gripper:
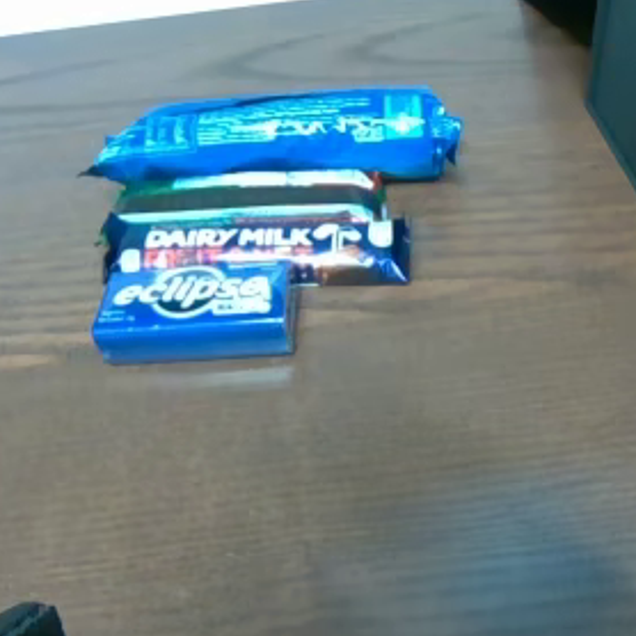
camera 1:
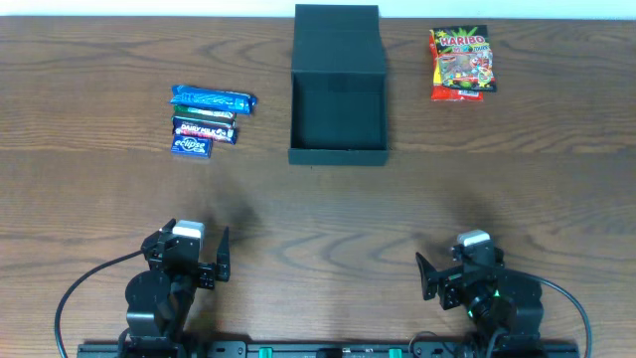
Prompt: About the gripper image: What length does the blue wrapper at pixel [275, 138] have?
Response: 0.17 meters

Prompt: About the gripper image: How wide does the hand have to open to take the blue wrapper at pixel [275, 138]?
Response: 0.04 meters

